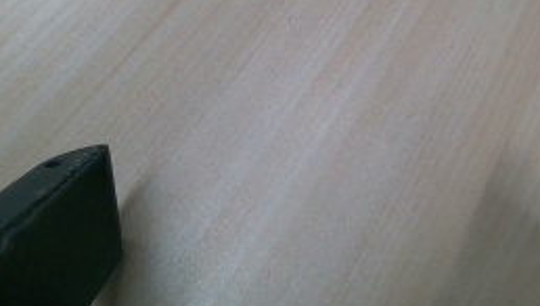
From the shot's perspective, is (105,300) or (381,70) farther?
(381,70)

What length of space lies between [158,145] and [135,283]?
3.1cm

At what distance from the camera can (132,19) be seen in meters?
0.125

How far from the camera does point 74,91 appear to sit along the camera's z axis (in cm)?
11.6

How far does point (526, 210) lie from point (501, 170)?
10 mm

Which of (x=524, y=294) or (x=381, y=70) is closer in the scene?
(x=524, y=294)

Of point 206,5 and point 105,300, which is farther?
point 206,5

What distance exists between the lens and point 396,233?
98mm

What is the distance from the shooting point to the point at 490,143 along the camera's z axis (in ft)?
0.346

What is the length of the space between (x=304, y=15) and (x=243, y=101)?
1.24 inches

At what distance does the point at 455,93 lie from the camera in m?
0.111

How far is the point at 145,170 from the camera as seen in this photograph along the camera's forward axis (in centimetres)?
10.6

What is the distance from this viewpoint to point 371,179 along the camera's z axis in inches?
4.05

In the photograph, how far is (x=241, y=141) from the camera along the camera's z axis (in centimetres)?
10.8

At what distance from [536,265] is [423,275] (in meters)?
0.024

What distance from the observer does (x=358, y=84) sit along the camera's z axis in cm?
11.3

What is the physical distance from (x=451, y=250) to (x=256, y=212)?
0.139ft

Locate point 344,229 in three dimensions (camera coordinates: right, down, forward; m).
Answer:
(0.016, 0.016, 0.099)

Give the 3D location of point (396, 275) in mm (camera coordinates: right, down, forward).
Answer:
(26, 25, 94)

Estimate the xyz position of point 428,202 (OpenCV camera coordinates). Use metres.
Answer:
(0.035, 0.011, 0.100)

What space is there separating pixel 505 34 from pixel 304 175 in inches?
2.69
